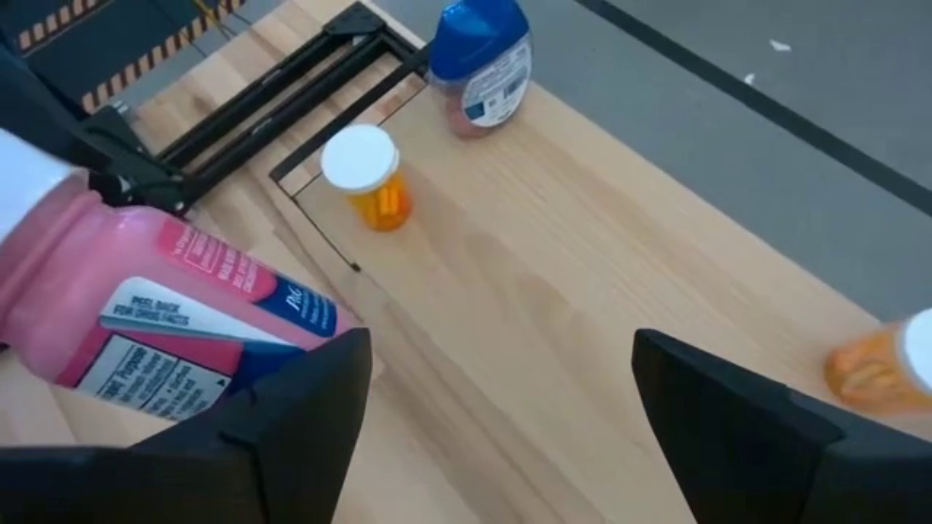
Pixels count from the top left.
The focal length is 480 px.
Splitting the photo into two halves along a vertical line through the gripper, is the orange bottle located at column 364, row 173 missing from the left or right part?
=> right
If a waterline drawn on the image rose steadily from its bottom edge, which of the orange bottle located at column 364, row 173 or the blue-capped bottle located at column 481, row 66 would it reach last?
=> the blue-capped bottle
